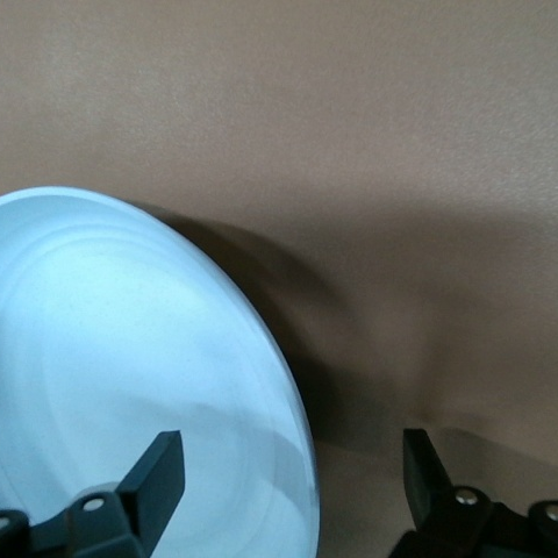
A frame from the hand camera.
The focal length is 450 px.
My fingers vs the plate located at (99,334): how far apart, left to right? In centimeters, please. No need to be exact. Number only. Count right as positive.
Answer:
-9
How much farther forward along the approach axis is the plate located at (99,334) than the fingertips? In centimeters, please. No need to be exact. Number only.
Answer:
4
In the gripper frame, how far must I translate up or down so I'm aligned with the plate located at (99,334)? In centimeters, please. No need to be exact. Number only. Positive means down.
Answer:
-3
